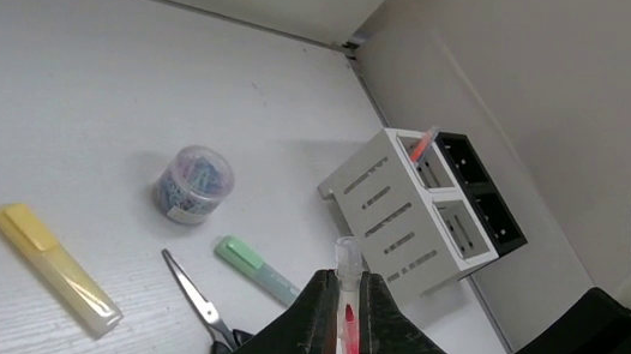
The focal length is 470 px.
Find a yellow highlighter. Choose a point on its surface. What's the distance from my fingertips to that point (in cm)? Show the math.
Where the fingertips would meet: at (352, 281), depth ~ 14.9 cm
Yellow highlighter: at (55, 268), depth ~ 34.4 cm
Forward = object depth - fingertip depth = 34.4 - 14.9 = 19.5 cm
Right of the fingertips ~ -22.7 cm
Down from the fingertips ~ 1.2 cm
Straight-line distance = sqrt(forward**2 + right**2 + down**2) = sqrt(19.5**2 + (-22.7)**2 + 1.2**2) = 29.9 cm
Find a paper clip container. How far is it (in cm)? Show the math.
Position in the image: (193, 184)
Edges: (166, 216), (219, 155)
Size in pixels = sqrt((219 - 166)**2 + (216 - 155)**2) = 81 px
Actual size ~ 7.7 cm
Depth = focal length * actual size / size in pixels = 470 * 7.7 / 81 = 44.7 cm
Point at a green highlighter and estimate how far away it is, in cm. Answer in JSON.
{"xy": [257, 268], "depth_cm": 46.8}
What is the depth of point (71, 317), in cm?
34.5
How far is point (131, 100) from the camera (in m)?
0.481
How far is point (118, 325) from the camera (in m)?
0.365
